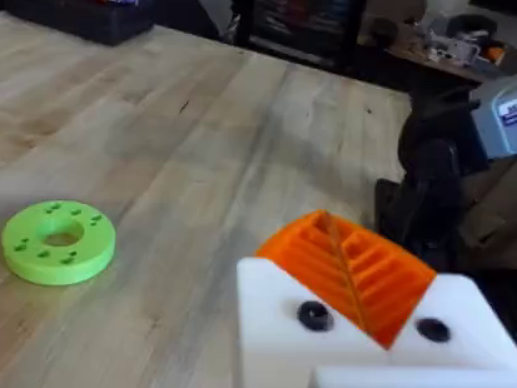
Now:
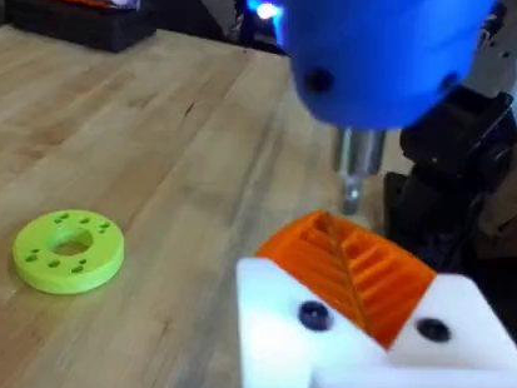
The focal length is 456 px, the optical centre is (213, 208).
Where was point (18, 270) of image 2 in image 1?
[6, 259]
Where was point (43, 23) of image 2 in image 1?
[39, 11]
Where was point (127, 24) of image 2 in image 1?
[124, 18]
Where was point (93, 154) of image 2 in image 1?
[86, 146]
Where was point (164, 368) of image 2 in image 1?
[152, 364]
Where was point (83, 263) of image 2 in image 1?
[73, 255]
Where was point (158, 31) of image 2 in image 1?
[155, 27]
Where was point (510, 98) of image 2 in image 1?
moved
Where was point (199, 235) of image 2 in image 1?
[191, 233]
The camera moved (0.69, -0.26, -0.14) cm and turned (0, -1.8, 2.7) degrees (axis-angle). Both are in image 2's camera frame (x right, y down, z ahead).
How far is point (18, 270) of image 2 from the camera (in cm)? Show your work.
Match in image 1: (6, 259)
Lens distortion: small
Corrected for the turn = (6, 259) rotated by (0, 1.8, -2.7) degrees = (26, 268)
Shift in x = 26 - 18 = 8 px, too small to triangulate
Depth ≈ 36.3 cm
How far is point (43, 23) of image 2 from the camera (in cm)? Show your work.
Match in image 1: (39, 11)
Lens distortion: small
Corrected for the turn = (39, 11) rotated by (0, 1.8, -2.7) degrees = (46, 21)
Shift in x = 46 - 43 = 3 px, too small to triangulate
Depth ≈ 82.2 cm
